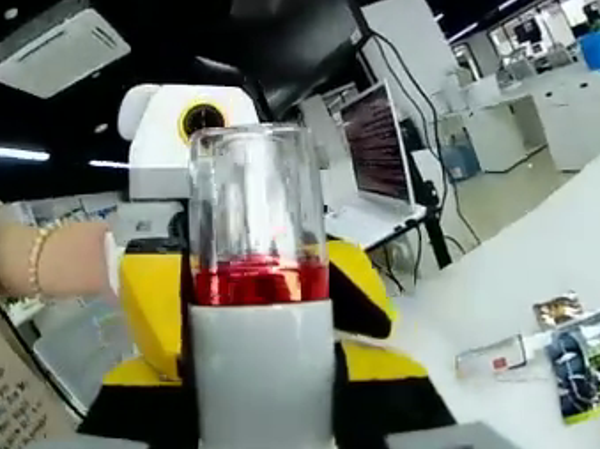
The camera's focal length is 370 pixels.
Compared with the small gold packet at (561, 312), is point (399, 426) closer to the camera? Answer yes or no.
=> yes
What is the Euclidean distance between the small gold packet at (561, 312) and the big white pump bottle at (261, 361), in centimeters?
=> 46.6 centimeters
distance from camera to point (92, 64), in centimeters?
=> 243.0 centimeters
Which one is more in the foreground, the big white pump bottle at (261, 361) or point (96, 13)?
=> the big white pump bottle at (261, 361)
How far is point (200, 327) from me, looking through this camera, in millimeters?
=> 90 millimeters
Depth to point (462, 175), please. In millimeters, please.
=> 3817 millimeters
